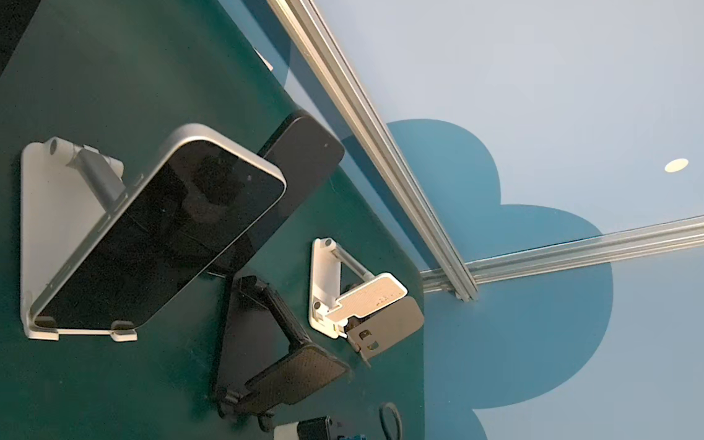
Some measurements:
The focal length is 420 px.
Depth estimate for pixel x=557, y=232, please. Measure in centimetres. 78.2 centimetres
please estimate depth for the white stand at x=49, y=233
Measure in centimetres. 22.5 centimetres
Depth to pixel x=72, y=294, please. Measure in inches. 7.6 inches
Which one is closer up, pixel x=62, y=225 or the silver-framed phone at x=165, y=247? The silver-framed phone at x=165, y=247
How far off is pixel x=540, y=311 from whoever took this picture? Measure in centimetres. 79.8 centimetres
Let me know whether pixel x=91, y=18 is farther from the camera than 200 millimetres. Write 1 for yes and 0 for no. 1
